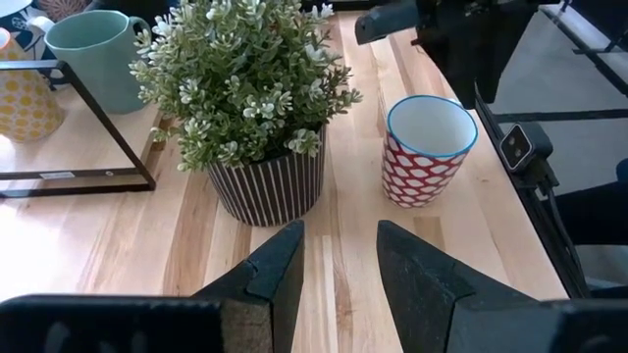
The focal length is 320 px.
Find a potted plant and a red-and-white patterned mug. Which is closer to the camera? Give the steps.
Potted plant: at (238, 72), depth ≈ 22.2 cm
Red-and-white patterned mug: at (430, 137), depth ≈ 34.4 cm
Depths: 22.2 < 34.4
Closer: potted plant
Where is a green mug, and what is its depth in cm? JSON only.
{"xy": [103, 60], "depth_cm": 34.9}
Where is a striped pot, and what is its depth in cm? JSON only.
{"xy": [269, 190], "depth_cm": 30.0}
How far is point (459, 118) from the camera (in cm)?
31.3
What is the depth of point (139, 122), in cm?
40.2
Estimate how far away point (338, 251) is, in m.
0.341
